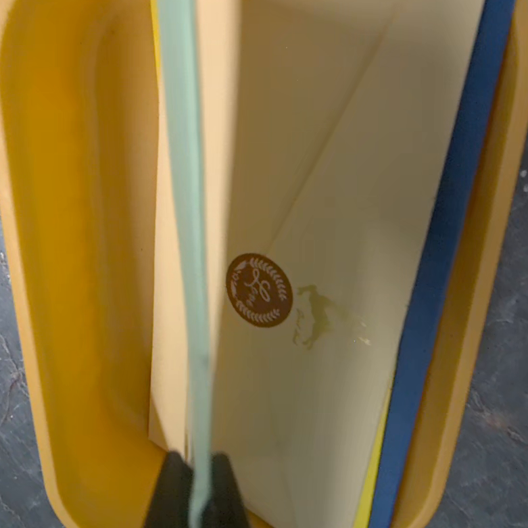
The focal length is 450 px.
Q: Compared to the box at [28, 159], is the brown round seal more to the left or to the right in this photo?
A: right
Q: Tell me whether the box at [28, 159] is left or right of the cream envelope in the image.
A: left
Q: Does the brown round seal come in wider than 52 mm? Answer yes or no.
A: no
Q: If someone slid the brown round seal over to the cream envelope, would it travel up or down in the frame?
A: up
Q: In the picture, does the path from the box at [28, 159] to the brown round seal go down or up?
A: down
